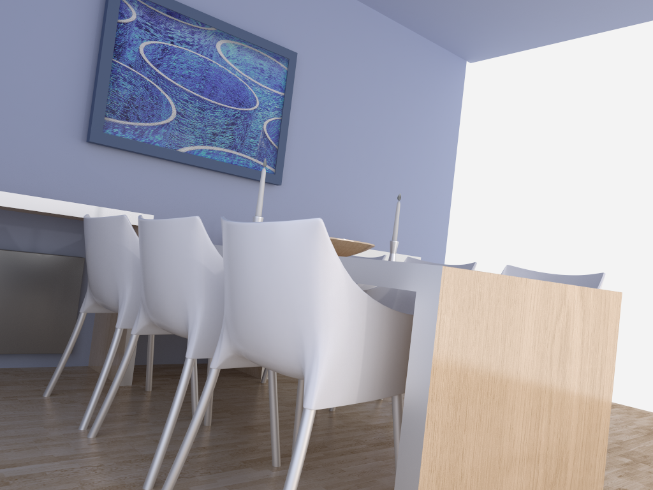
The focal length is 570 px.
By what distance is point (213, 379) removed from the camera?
1.58m

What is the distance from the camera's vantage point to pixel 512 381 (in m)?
1.51

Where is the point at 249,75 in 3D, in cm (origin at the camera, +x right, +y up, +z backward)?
(-49, 107, -358)

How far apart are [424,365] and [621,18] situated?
3819 millimetres

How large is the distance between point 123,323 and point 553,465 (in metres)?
1.56

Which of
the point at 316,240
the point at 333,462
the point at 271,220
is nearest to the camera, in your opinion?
the point at 316,240

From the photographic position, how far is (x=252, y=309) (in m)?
1.39

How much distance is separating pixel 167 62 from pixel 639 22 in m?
3.31

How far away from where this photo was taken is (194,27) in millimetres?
3314

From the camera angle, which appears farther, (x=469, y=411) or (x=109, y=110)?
(x=109, y=110)

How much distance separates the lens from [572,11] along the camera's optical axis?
4015 millimetres

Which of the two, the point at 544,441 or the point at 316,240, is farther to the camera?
the point at 544,441

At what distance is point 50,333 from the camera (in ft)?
9.41

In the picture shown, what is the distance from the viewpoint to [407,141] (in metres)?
4.67

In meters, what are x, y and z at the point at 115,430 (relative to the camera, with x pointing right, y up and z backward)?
(-0.78, -0.68, -2.07)

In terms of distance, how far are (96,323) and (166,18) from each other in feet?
5.72

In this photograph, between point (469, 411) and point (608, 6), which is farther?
point (608, 6)

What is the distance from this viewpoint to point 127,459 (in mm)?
1811

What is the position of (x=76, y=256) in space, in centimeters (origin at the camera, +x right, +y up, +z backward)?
(-131, -6, -295)

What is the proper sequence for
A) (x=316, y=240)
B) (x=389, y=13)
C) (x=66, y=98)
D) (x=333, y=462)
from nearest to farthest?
(x=316, y=240) → (x=333, y=462) → (x=66, y=98) → (x=389, y=13)

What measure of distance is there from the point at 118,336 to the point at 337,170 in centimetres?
240

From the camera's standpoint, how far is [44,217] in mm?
2899

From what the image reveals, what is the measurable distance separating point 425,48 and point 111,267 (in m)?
3.53
